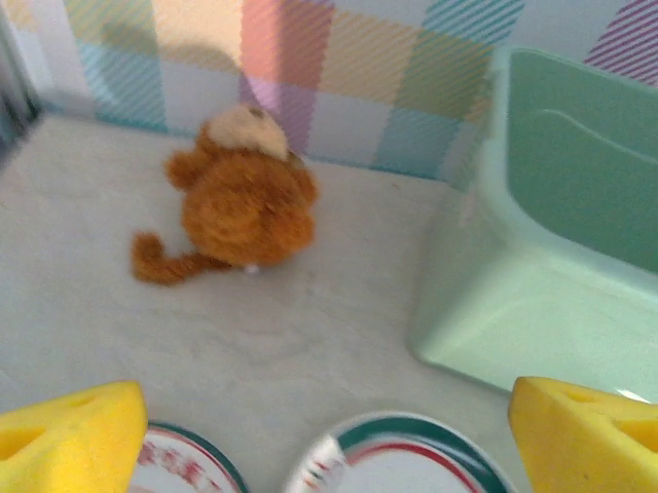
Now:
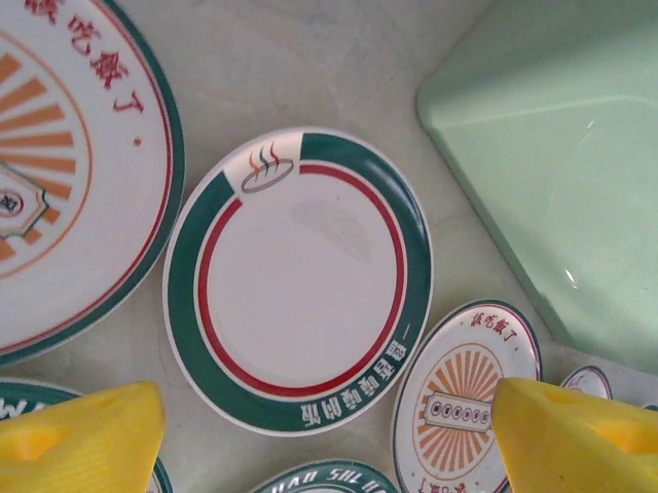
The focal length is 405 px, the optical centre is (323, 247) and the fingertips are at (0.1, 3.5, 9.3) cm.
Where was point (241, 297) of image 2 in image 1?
out of view
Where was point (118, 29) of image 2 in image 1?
[189, 443]
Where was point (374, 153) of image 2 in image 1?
[401, 416]
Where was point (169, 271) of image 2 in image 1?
out of view
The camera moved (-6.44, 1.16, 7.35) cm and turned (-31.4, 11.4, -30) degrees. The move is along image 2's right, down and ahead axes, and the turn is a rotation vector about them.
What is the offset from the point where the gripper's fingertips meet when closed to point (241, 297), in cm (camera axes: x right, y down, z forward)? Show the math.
Same point in image 1: out of view, so can't triangulate
Estimated depth ≈ 23.4 cm
Right of the camera = (x − centre x) × depth ÷ focal length = (241 − 323) × 23.4 ÷ 405 = -4.7 cm
Down from the camera = (y − centre y) × depth ÷ focal length = (297 − 247) × 23.4 ÷ 405 = 2.9 cm
From the fingertips = (right, down, depth) − fingertips = (-4.7, 2.9, 23.4) − (0.1, 3.5, 9.3) = (-4.8, -0.6, 14.1) cm
Would closing now pinch that exact spot? no
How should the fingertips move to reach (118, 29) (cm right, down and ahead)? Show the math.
Same point in image 1: (189, 443)
Lens distortion: small
Corrected for the turn = (189, 443) rotated by (31.4, -11.4, 30) degrees = (76, 106)
Shift in y = 106 − 29 = 77 px
Pixels from centre = 106 − 247 = -141 px
Depth = (focal length × move down − pixels from centre × move ahead) ÷ shift = (405 × 1.16 − (-141) × 7.35) ÷ 77 = (469.8 − (-1036.35)) ÷ 77 = 1506.15 ÷ 77 = 19.6 cm
Right of the camera ≈ -10.0 cm
Down from the camera ≈ -10.7 cm
From the fingertips = (right, down, depth) − fingertips = (-10.0, -10.7, 19.6) − (0.1, 3.5, 9.3) = (-10.1, -14.2, 10.3) cm
Would closing now pinch that exact spot? no
